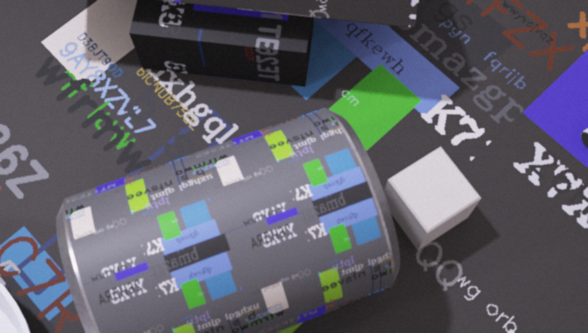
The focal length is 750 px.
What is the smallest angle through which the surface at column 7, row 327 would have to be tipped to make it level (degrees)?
0

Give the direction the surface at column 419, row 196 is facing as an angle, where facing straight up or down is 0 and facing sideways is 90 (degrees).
0

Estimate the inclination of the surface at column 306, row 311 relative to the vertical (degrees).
14

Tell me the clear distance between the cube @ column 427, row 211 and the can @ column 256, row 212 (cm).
1.4

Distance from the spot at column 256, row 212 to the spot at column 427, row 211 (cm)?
8.2

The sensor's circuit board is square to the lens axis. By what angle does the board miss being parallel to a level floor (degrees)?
22

